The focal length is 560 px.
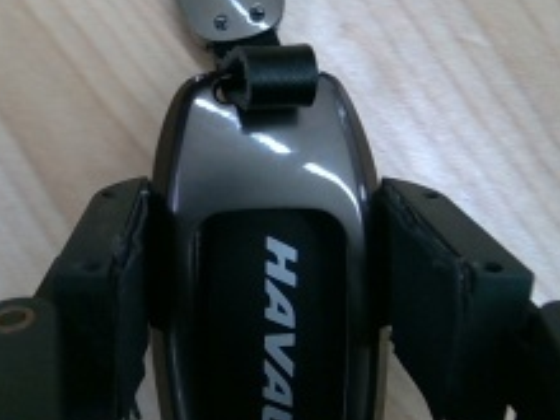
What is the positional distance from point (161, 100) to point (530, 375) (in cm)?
7.8

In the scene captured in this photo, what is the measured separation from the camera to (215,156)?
0.254 ft

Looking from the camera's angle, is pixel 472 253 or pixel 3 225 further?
pixel 3 225

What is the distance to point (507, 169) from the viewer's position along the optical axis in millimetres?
115

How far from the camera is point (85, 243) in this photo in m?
0.072

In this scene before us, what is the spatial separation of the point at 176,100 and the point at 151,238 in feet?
0.070

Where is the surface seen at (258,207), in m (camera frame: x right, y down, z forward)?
(-0.003, 0.000, 0.078)

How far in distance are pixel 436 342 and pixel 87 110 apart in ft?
0.253

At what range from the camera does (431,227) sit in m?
0.078

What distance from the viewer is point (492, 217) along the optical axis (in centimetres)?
11.5

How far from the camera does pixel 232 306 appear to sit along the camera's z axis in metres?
0.084

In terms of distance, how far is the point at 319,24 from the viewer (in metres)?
0.111

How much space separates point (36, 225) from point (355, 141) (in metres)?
0.067

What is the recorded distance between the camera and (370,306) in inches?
3.33

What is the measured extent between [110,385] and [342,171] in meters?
0.042

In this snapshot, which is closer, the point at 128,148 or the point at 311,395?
the point at 311,395

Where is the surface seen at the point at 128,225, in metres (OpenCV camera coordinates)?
(-0.021, 0.002, 0.076)

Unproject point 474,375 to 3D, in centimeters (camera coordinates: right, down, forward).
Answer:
(2.4, 2.1, 7.3)

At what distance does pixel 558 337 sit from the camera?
0.065 metres

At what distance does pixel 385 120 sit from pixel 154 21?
51 millimetres

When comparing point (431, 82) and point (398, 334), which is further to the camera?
point (431, 82)
